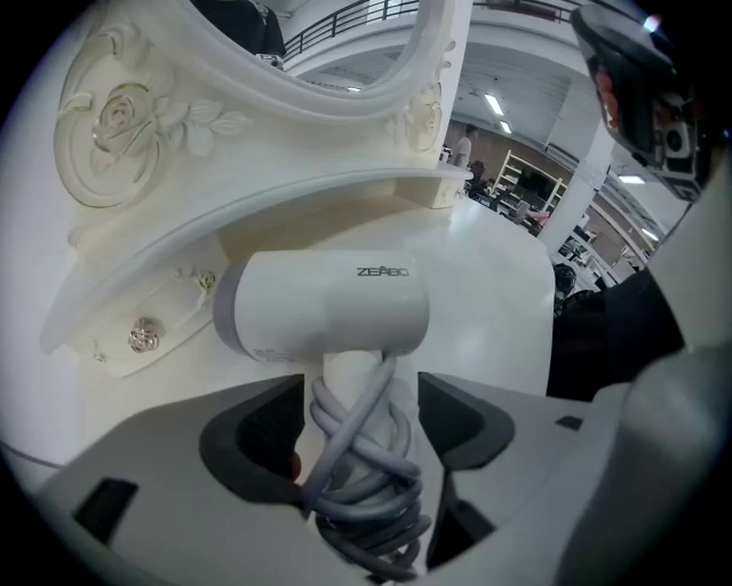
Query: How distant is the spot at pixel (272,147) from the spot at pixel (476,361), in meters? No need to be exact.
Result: The distance is about 0.33 meters.
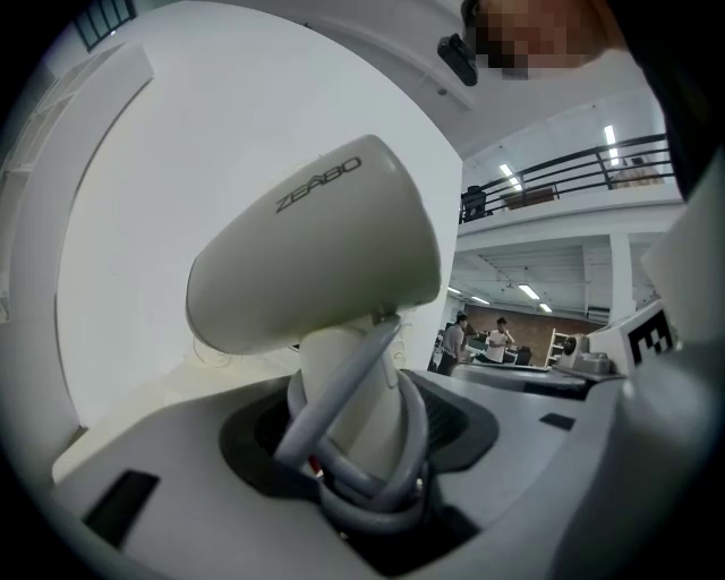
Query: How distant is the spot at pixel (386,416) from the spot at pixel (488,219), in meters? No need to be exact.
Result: The distance is about 3.17 meters.
